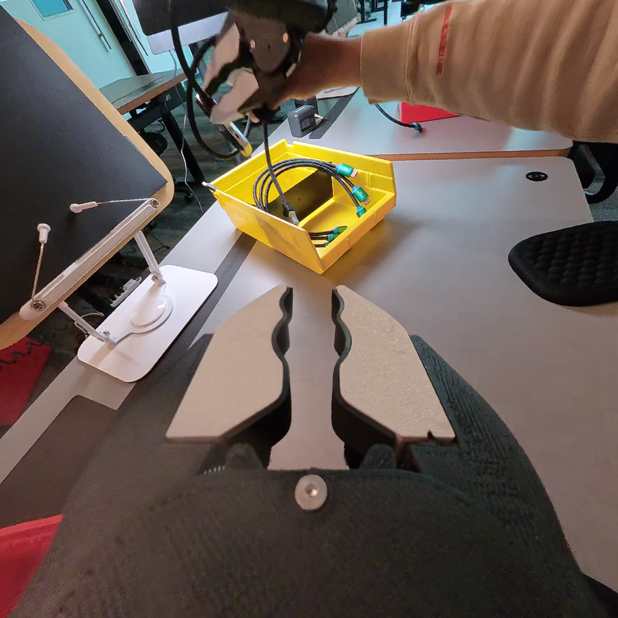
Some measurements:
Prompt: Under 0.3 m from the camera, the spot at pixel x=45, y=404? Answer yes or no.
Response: no

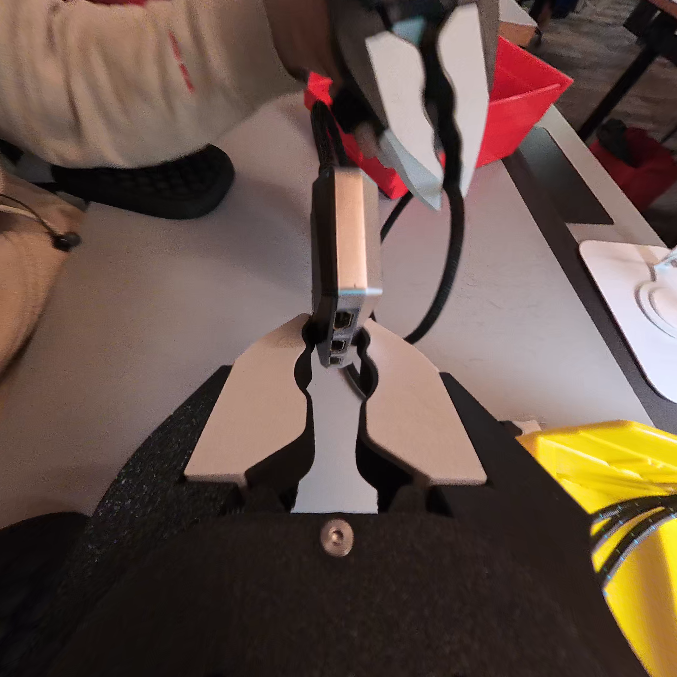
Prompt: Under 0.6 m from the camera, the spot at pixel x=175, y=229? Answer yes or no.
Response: yes

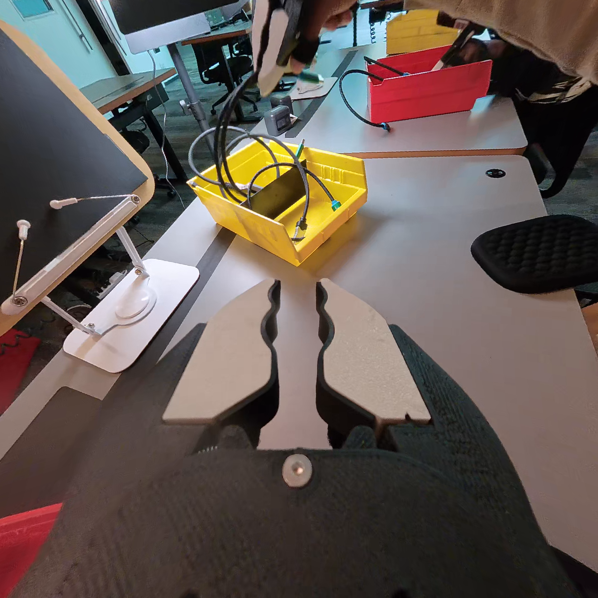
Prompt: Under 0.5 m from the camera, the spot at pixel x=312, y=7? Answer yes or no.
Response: yes

